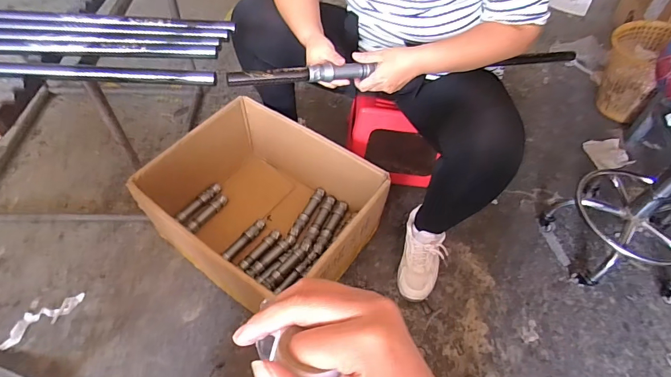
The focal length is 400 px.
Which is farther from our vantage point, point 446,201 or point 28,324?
point 28,324

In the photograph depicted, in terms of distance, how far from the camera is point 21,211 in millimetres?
1036

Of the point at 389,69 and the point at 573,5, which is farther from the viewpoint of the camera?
the point at 573,5

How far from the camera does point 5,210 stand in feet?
3.394

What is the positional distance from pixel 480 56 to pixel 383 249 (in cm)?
52.0

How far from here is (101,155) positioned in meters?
1.172

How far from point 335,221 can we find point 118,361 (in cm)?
57.4

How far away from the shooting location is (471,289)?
38.63 inches

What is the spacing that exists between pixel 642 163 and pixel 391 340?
136.3 centimetres

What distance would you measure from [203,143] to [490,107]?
65.9 cm

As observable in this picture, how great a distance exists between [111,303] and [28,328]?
16.8 cm

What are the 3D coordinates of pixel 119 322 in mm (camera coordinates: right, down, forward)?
(-483, 300, 883)

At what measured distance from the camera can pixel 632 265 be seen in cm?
101.2

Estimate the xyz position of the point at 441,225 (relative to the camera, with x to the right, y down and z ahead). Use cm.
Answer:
(22.5, 7.9, 84.1)

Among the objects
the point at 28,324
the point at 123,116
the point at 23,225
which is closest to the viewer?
the point at 28,324

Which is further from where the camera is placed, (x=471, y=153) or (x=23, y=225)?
(x=23, y=225)

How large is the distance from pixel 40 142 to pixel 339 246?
100.7 centimetres

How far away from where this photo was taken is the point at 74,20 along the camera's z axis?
68.3cm

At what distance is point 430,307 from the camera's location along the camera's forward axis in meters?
0.942

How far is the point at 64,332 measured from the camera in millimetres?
868

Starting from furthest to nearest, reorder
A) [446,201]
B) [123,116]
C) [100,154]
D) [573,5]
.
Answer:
1. [573,5]
2. [123,116]
3. [100,154]
4. [446,201]

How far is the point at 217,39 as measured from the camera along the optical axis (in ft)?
2.181

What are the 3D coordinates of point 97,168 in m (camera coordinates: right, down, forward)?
(-0.689, -0.057, 1.143)
